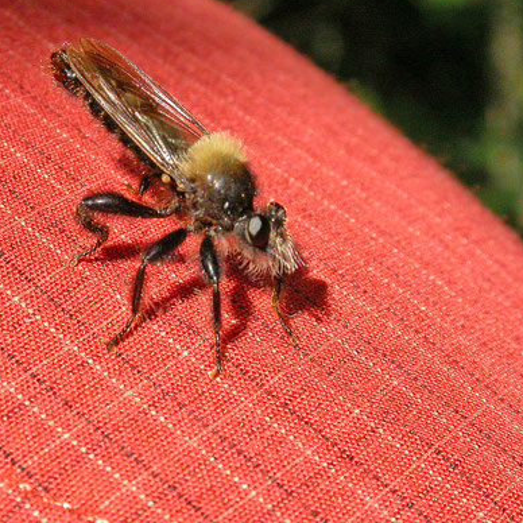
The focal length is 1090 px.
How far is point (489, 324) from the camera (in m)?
0.070
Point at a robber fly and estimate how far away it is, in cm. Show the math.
Position in the image: (183, 174)
Edge pixels: (76, 45), (294, 336)
Size in the image = sqrt((294 - 76)**2 + (336 - 45)**2) = 364 px
True size ~ 2.3 cm
Depth = focal length * true size / size in the image = 1090 * 2.3 / 364 = 6.9 cm
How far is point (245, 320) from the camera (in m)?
0.065
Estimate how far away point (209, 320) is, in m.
0.063
